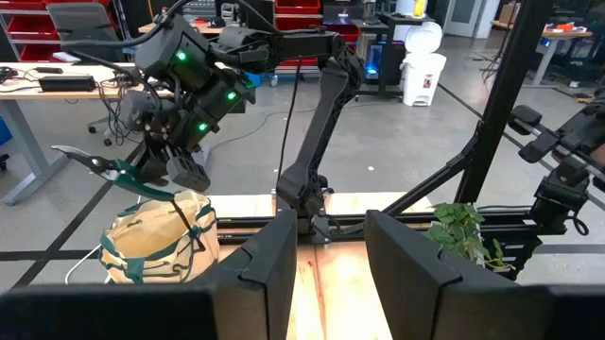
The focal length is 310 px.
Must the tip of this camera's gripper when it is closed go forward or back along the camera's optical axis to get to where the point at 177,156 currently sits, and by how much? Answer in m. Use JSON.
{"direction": "forward", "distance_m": 0.294}

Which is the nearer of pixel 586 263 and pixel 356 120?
pixel 586 263

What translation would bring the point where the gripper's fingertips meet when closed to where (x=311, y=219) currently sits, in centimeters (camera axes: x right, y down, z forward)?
(0.4, 8.6, 57.9)

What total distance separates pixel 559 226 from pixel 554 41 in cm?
524.5

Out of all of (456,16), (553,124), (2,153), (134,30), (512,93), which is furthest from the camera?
(456,16)

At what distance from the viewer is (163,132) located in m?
0.398

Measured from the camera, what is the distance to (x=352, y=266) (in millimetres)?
658

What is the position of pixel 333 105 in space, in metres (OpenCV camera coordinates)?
(0.055, -0.132, 0.601)

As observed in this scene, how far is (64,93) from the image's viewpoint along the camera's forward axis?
173.2 centimetres

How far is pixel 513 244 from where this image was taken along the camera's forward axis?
737mm

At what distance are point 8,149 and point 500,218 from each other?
12.061 feet

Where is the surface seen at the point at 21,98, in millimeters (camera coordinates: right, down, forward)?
(-1591, -415, 1696)

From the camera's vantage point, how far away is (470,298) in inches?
1.93

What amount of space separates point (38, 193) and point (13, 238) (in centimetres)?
50.3

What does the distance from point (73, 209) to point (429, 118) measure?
354.4 centimetres

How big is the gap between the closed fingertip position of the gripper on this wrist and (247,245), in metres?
0.041

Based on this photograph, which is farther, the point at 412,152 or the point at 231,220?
the point at 412,152

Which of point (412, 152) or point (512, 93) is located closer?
point (512, 93)

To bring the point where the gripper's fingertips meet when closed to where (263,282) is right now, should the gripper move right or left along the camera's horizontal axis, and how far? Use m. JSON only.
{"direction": "left", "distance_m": 0.018}

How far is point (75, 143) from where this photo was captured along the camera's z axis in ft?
9.413

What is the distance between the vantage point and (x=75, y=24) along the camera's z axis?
267.0 cm

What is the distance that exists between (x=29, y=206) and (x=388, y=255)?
2787 millimetres

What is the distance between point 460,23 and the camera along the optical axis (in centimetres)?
548.0

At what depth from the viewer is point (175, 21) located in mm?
346

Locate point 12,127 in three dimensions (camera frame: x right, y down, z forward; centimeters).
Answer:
(-204.1, -31.9, 211.3)

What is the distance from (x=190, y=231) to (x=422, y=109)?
3.831 m

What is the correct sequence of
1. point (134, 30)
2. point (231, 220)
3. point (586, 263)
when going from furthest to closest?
point (134, 30), point (586, 263), point (231, 220)
